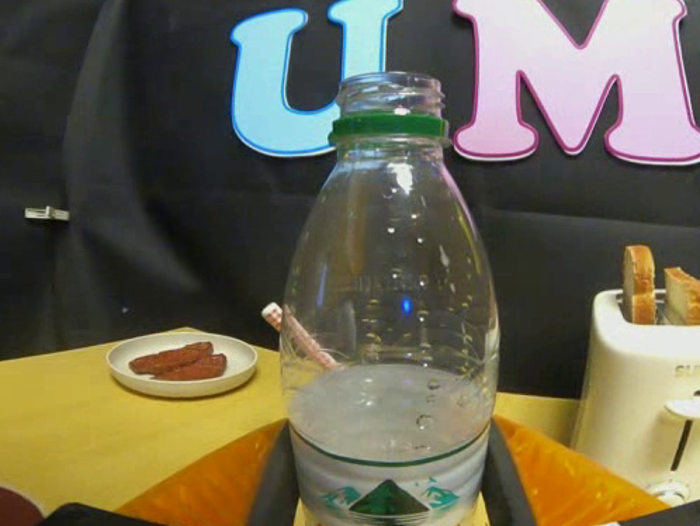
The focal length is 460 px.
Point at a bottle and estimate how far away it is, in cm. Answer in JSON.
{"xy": [391, 324], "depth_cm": 10.0}
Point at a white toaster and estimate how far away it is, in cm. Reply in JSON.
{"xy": [679, 380], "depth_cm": 18.9}
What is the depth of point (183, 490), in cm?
8.9
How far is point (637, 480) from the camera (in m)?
0.193
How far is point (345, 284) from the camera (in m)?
0.102
